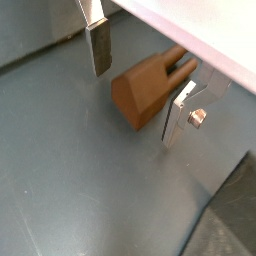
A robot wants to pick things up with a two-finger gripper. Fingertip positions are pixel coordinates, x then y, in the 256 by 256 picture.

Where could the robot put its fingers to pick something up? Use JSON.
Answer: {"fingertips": [[112, 110], [169, 93]]}

